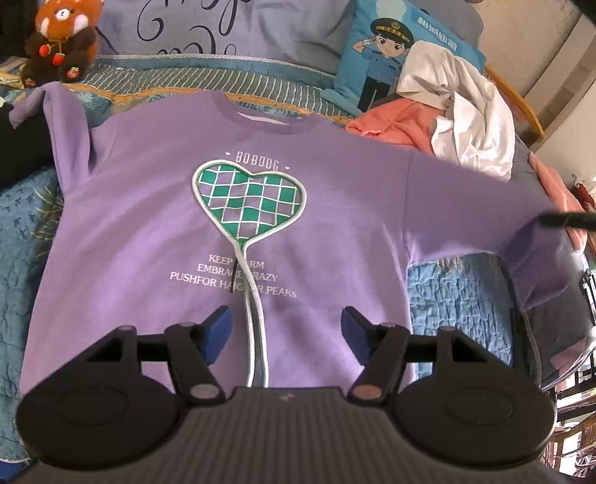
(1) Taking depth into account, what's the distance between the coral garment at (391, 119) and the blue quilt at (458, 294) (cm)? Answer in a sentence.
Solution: In the real scene, the coral garment at (391, 119) and the blue quilt at (458, 294) are separated by 34.4 centimetres, point to point.
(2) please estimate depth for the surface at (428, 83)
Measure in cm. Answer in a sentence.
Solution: The surface at (428, 83) appears at a camera distance of 42.3 centimetres.
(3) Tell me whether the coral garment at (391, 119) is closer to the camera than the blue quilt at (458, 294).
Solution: No.
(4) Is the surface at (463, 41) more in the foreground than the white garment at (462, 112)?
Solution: No.
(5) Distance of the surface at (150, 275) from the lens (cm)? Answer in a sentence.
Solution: The surface at (150, 275) lies at roughly 25.0 centimetres from the camera.
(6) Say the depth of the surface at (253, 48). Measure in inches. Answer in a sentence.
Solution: Seen from the camera, the surface at (253, 48) lies at a depth of 20.6 inches.
